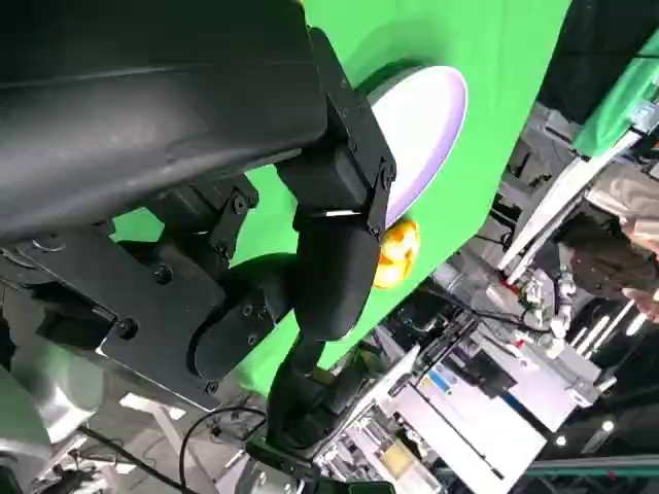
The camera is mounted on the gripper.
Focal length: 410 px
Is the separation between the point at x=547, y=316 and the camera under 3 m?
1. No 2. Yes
2
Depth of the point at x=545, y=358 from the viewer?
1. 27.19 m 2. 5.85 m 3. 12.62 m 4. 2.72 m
4
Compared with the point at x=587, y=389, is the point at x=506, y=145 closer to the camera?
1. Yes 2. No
1
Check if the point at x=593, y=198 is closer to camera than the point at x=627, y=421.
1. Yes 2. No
1
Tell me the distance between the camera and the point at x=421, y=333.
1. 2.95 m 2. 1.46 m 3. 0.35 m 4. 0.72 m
1
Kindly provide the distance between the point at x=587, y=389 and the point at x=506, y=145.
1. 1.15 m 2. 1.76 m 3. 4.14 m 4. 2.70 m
4
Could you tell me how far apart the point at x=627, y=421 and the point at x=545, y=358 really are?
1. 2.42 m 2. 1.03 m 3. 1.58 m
3
